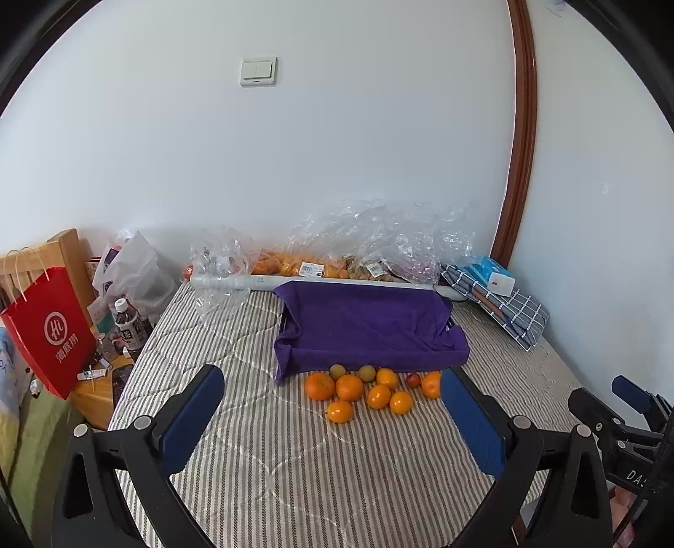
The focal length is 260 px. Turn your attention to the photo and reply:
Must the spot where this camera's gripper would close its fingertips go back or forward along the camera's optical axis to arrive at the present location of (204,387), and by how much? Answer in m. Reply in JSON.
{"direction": "back", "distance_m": 0.043}

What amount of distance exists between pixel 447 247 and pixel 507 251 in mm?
389

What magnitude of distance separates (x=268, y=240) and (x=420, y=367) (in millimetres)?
497

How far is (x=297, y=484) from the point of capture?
23.2cm

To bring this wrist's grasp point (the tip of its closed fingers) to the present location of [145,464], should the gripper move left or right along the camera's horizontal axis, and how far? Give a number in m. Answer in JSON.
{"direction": "left", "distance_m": 0.051}

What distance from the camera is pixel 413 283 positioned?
0.59 meters

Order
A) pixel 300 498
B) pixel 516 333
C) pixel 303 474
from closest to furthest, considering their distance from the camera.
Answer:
pixel 300 498 < pixel 303 474 < pixel 516 333

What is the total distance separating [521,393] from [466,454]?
0.18 metres

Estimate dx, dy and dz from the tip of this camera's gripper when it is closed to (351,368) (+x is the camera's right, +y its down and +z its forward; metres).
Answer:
(0.028, 0.083, 0.256)

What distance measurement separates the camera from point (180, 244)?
0.64m

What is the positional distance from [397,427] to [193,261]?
0.50m

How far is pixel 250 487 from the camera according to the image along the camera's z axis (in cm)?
21.8

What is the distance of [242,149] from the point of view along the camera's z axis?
54.2 cm

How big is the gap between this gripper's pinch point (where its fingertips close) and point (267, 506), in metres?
0.22

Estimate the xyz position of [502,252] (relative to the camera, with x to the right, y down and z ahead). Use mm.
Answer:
(586, -135, 745)

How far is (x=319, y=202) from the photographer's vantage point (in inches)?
25.20

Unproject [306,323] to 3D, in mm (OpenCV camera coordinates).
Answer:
(-50, 59, 480)

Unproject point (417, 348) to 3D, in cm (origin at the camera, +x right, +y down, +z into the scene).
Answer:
(15.1, 10.2, 43.9)

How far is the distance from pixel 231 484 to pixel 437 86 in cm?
92.1

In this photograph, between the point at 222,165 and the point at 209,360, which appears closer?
the point at 209,360

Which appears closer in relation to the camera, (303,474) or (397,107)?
(303,474)

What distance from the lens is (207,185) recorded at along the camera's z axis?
0.57 metres

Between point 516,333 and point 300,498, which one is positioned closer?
point 300,498

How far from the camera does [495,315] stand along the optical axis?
51.3 centimetres

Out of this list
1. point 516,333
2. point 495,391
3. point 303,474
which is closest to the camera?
point 303,474

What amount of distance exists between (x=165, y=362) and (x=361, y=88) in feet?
2.40

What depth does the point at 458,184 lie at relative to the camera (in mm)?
653
